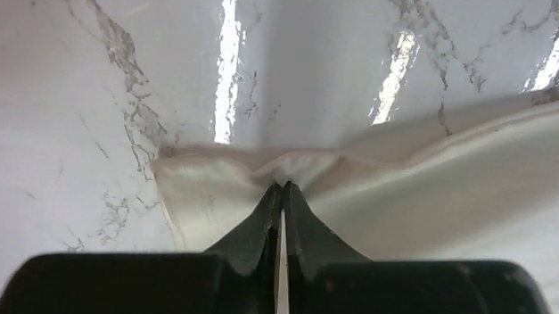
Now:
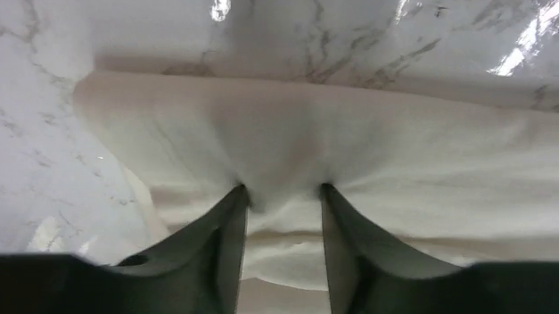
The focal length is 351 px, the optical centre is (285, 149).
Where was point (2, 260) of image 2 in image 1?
on the gripper
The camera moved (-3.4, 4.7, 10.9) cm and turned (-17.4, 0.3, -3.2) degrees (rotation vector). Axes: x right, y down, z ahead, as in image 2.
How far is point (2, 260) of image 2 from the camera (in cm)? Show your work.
In image 1: it moves with the camera, so can't triangulate
Depth ≈ 3.3 cm
